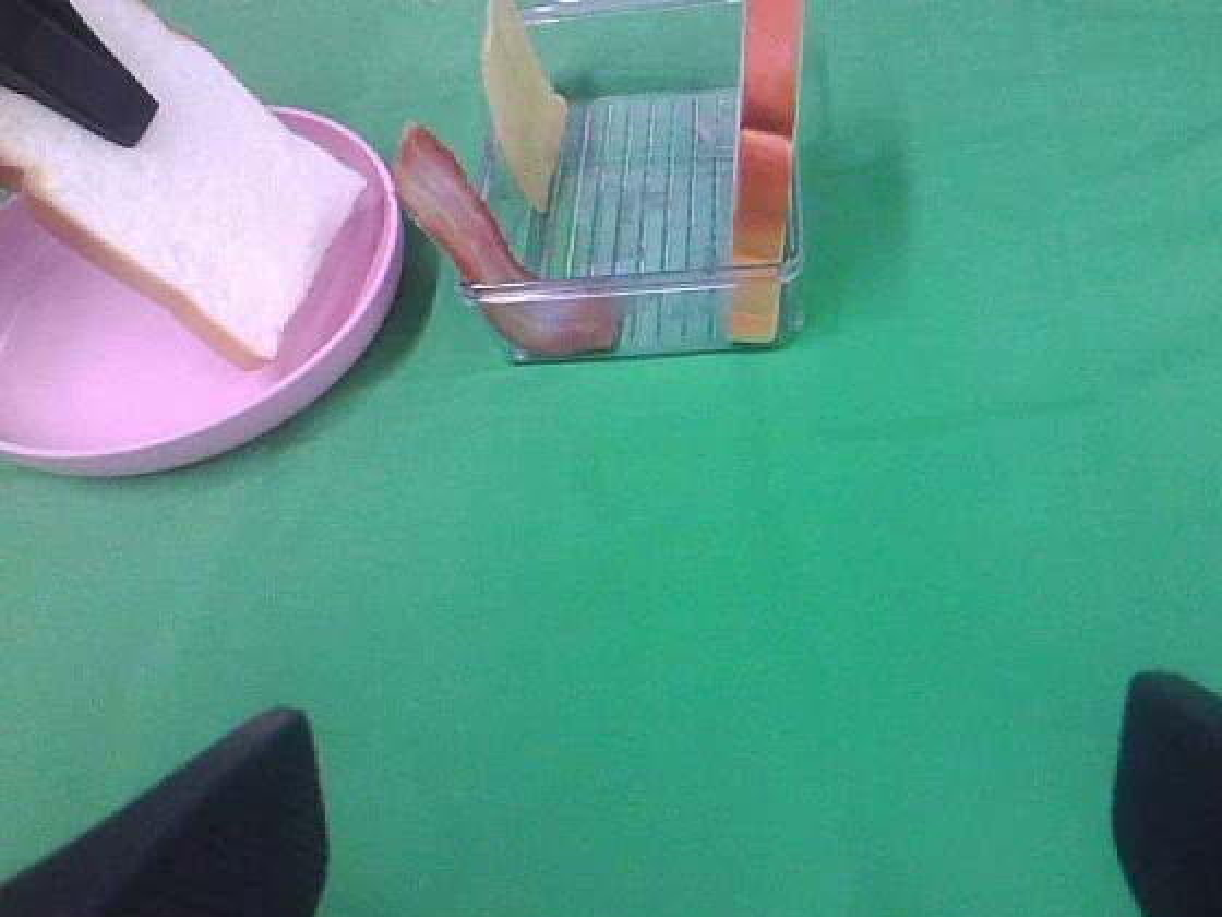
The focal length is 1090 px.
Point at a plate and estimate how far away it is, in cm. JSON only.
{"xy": [114, 391], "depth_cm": 45.3}
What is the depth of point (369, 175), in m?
0.482
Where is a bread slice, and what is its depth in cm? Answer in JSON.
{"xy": [214, 217], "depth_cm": 42.2}
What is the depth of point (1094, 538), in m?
0.363
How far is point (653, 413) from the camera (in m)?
0.417
